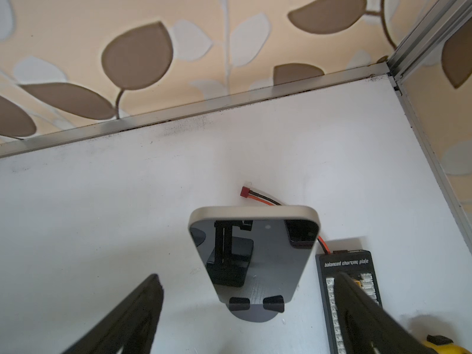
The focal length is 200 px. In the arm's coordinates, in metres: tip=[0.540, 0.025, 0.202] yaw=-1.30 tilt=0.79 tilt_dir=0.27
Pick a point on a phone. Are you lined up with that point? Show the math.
Phone: at (264, 244)
Spot straight below the gripper: (245, 272)
Error right in the image ≈ 0.011 m
Error up in the image ≈ 0.017 m
Image right, in the arm's axes = (cos(yaw), sin(yaw)) = (cos(-1.30), sin(-1.30)) = (0.267, -0.964)
Image up, in the arm's axes = (-sin(yaw), cos(yaw)) = (0.964, 0.267)
Move = error right × image right + error up × image up = 0.011 × (0.267, -0.964) + 0.017 × (0.964, 0.267) = (0.019, -0.006) m
Target = tip + move = (0.540, 0.025) + (0.019, -0.006) = (0.559, 0.019) m
Distance to move = √(0.019² + (-0.006)²) = 0.01992 m
Lined up (within 0.02 m)? 0.01992 < 0.02, so yes
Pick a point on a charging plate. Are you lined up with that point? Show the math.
Charging plate: at (345, 263)
Spot straight below the gripper: (245, 272)
Error right in the image ≈ 0.126 m
Error up in the image ≈ -0.006 m (measured parallel to the ground, though from here the point appears above the landing spot)
Image right, in the arm's axes = (cos(yaw), sin(yaw)) = (cos(-1.30), sin(-1.30)) = (0.267, -0.964)
Image up, in the arm's axes = (-sin(yaw), cos(yaw)) = (0.964, 0.267)
Move = error right × image right + error up × image up = 0.126 × (0.267, -0.964) + (-0.006) × (0.964, 0.267) = (0.028, -0.123) m
Target = tip + move = (0.540, 0.025) + (0.028, -0.123) = (0.568, -0.098) m
Distance to move = √(0.028² + (-0.123)²) = 0.126 m
Lined up (within 0.02 m)? 0.126 ≥ 0.02, so no
